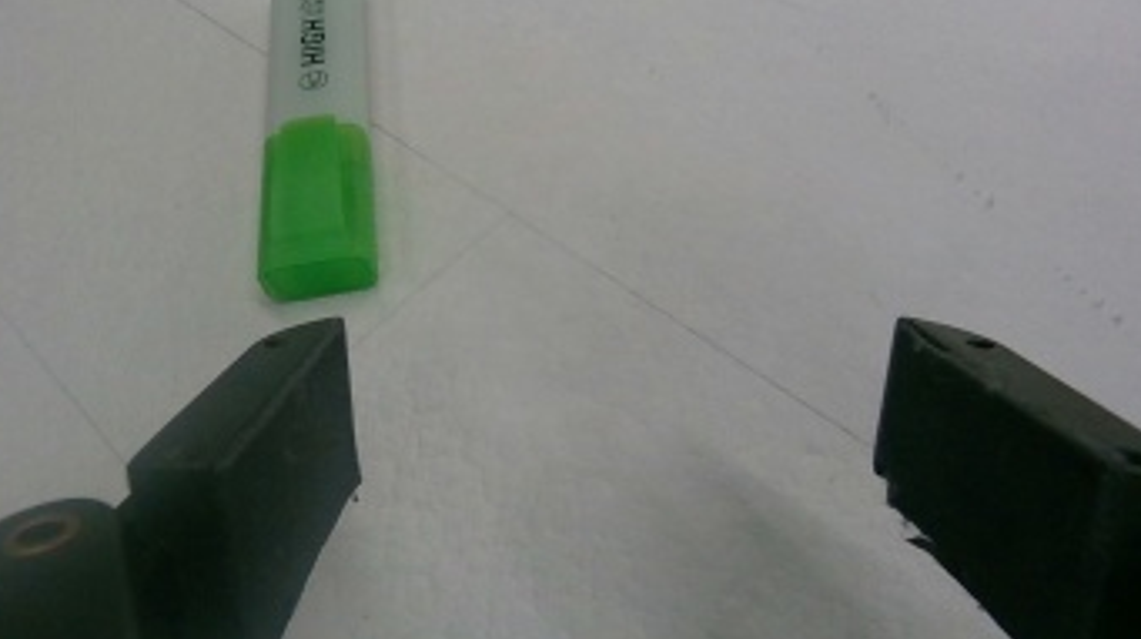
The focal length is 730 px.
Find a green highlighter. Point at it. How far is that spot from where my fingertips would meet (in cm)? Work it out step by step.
Where the fingertips would meet: pixel (608, 363), depth ≈ 11.2 cm
Green highlighter: pixel (319, 262), depth ≈ 14.9 cm
Ahead = object depth - fingertip depth = 14.9 - 11.2 = 3.7 cm
Right of the fingertips ≈ -5.6 cm
Down from the fingertips ≈ -1.8 cm
Total distance = √(ahead² + right² + down²) = √(3.7² + (-5.6)² + (-1.8)²) = 6.9 cm
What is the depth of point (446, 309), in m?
0.155
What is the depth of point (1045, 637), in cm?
7.1
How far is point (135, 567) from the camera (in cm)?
6.1
